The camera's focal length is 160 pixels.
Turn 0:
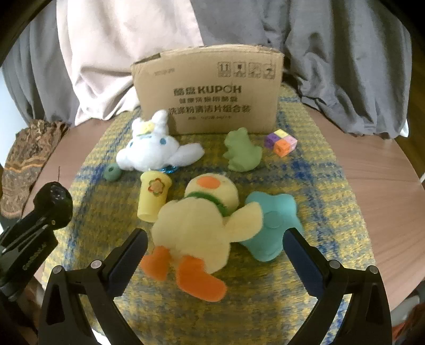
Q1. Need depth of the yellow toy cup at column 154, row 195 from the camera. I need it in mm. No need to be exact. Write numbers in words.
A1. one hundred eighty-two millimetres

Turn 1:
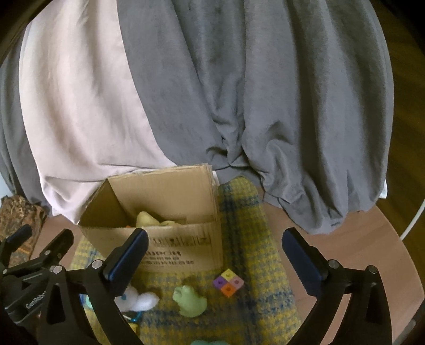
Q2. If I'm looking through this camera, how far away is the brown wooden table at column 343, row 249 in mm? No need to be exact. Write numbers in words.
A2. two hundred seventy millimetres

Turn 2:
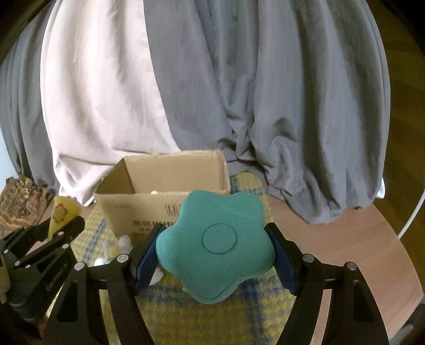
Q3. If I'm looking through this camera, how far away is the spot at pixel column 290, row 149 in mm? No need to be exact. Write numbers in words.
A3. four hundred twenty-three millimetres

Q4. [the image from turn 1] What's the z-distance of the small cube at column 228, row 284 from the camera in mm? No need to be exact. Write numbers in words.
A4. two hundred forty-one millimetres

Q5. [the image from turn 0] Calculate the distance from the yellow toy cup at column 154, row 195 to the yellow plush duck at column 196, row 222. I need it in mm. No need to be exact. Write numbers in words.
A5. eighty-three millimetres

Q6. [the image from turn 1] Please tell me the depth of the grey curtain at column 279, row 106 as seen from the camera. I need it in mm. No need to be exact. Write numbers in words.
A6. two hundred eighty-seven millimetres

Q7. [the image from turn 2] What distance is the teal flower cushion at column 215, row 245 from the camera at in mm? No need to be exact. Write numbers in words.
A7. ninety-two millimetres

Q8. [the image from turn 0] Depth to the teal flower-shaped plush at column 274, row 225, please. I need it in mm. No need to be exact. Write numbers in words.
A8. one hundred fifty-three millimetres

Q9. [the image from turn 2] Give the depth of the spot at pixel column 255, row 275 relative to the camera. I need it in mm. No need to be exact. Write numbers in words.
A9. eighty-four millimetres

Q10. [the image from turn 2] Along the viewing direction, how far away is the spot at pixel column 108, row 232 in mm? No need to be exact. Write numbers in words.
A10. three hundred thirty-nine millimetres

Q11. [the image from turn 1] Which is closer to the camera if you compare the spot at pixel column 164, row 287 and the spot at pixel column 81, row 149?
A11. the spot at pixel column 164, row 287

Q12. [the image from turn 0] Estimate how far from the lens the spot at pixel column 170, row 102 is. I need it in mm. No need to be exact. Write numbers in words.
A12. two hundred thirty-six millimetres

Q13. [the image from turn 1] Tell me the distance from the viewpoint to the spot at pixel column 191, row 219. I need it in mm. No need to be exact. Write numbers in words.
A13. three hundred eighty-two millimetres

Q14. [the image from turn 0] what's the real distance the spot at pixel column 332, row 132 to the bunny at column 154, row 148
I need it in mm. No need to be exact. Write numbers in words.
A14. three hundred seventy-six millimetres

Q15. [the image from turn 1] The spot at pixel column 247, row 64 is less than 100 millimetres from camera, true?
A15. no

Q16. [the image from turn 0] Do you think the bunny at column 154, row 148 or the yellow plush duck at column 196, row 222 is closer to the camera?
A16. the yellow plush duck

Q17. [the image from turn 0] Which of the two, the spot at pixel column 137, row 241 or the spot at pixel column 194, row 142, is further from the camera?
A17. the spot at pixel column 194, row 142

